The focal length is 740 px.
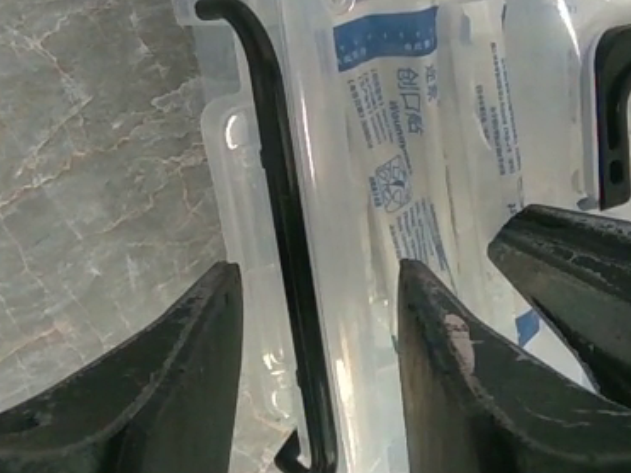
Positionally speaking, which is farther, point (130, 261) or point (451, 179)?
point (130, 261)

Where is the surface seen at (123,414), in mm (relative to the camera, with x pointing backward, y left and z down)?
(-78, 20, 18)

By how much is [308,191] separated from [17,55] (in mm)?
141

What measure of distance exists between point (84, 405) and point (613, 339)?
0.092 meters

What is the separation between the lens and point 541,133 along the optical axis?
0.516 feet

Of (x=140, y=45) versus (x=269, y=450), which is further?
(x=269, y=450)

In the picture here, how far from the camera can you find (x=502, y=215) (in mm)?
159

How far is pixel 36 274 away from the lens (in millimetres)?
256

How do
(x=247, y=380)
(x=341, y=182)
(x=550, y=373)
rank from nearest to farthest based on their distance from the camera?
(x=550, y=373)
(x=341, y=182)
(x=247, y=380)

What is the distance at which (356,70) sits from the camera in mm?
145

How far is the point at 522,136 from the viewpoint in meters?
0.156

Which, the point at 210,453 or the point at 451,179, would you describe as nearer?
the point at 210,453

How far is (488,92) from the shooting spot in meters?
0.152

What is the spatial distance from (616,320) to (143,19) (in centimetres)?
18.6

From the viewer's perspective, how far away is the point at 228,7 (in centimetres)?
13.6

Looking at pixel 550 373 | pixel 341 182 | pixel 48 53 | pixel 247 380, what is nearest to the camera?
pixel 550 373

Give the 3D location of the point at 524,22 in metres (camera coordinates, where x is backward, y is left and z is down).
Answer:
(-0.151, -0.044, -0.045)

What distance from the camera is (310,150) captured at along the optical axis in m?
0.144

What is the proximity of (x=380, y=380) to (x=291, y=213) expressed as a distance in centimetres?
4.4

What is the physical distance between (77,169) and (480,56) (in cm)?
15.5

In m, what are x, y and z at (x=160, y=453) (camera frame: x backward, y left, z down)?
(-0.076, 0.016, 0.022)

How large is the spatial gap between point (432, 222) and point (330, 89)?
0.038 meters

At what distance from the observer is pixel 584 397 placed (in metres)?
0.083
